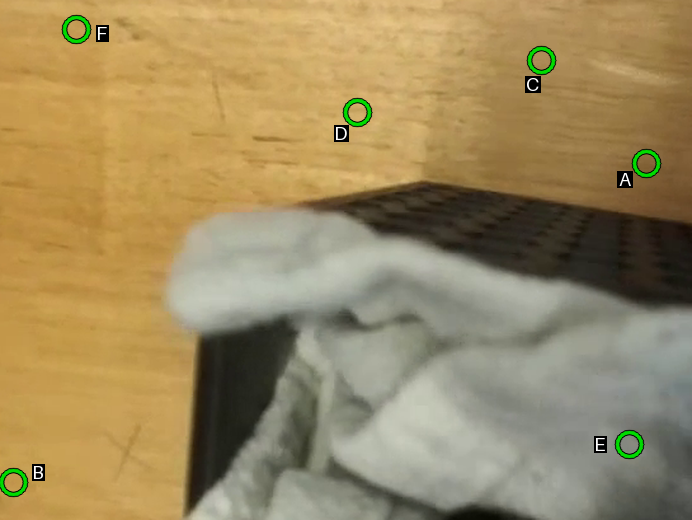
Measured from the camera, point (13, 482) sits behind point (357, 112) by 1.6in.
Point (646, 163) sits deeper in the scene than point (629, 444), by 5.5in.
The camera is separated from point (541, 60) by 9.8in.
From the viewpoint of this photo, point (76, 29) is 11.2in away.
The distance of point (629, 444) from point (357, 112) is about 6.9in.
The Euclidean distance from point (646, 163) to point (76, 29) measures 6.5in.
